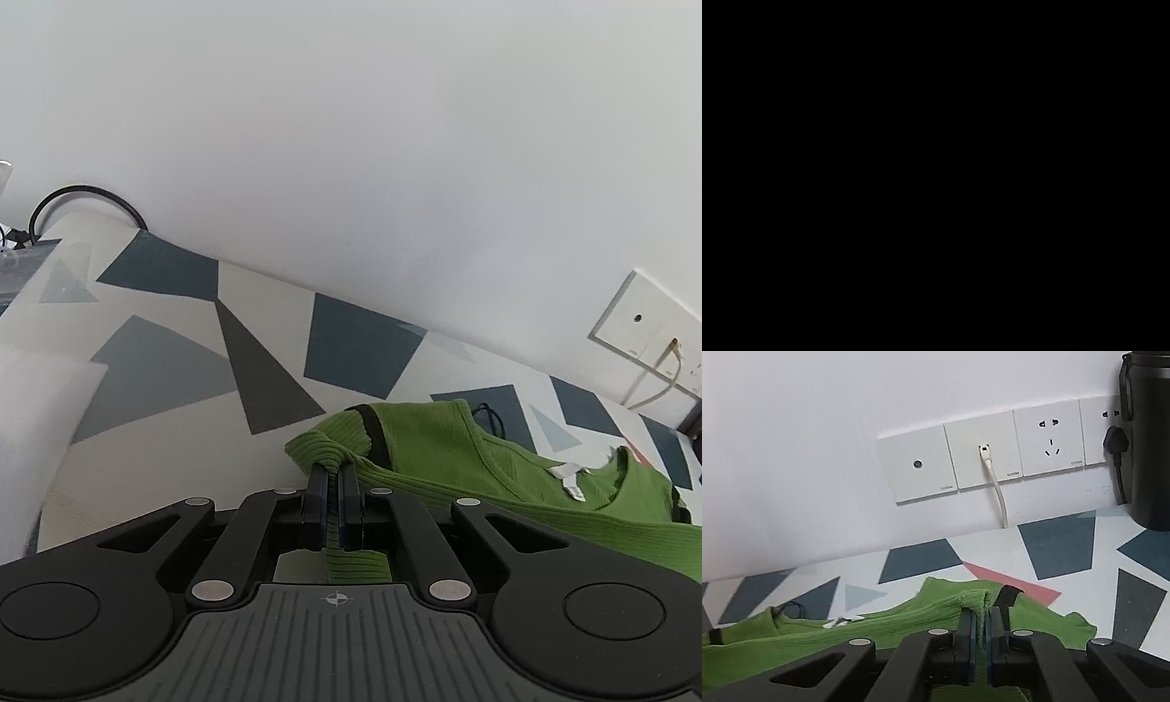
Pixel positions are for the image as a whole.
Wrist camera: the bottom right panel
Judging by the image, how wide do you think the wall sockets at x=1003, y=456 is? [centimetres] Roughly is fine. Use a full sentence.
The span of the wall sockets at x=1003, y=456 from edge to edge is 9 cm.

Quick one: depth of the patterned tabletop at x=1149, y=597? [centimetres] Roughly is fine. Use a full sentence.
The distance from the camera to the patterned tabletop at x=1149, y=597 is 32 cm.

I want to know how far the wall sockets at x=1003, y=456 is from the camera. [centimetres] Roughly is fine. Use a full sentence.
From where the picture was taken, the wall sockets at x=1003, y=456 is about 44 cm away.

